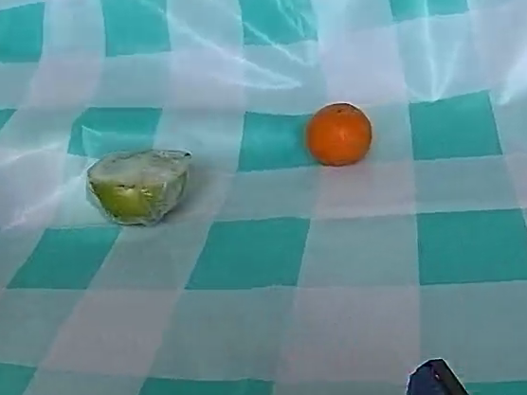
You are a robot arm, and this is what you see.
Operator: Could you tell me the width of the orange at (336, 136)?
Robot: 4 centimeters
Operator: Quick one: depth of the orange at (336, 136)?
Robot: 33 centimeters
